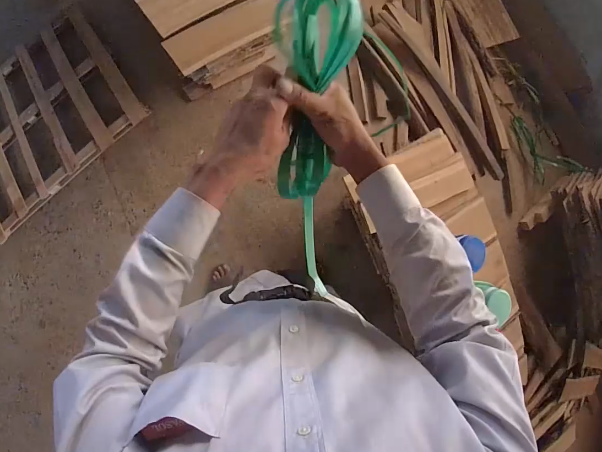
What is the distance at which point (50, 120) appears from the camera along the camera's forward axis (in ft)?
4.238

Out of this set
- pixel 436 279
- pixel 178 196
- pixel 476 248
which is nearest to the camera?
pixel 178 196

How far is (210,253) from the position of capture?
147.4 centimetres

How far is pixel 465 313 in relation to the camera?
0.351 metres

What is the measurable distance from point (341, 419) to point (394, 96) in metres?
1.577

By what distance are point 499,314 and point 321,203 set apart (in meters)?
0.908

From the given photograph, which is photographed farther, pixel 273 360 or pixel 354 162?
pixel 354 162

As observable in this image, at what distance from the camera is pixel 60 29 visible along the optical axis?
131.6 centimetres

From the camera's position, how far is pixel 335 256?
1.558 m

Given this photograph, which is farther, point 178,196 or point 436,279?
point 436,279

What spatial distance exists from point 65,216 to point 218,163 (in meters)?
1.494

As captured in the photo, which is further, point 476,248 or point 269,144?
point 476,248

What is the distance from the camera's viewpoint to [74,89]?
1.324 metres

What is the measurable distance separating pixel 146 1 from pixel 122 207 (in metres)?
0.932

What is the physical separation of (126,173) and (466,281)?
1.536 m

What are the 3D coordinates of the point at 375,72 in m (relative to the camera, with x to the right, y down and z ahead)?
(0.403, -0.796, 1.601)

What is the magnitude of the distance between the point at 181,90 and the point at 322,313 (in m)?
1.440

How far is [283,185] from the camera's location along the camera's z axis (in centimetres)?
42.5

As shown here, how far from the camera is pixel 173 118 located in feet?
4.952

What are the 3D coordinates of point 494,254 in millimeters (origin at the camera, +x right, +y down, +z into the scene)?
(882, 108, 1348)

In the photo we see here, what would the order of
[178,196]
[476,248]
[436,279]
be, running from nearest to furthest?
[178,196], [436,279], [476,248]

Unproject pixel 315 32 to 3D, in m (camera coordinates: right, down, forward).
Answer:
(0.026, -0.255, 0.395)

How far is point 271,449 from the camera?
20.7 cm
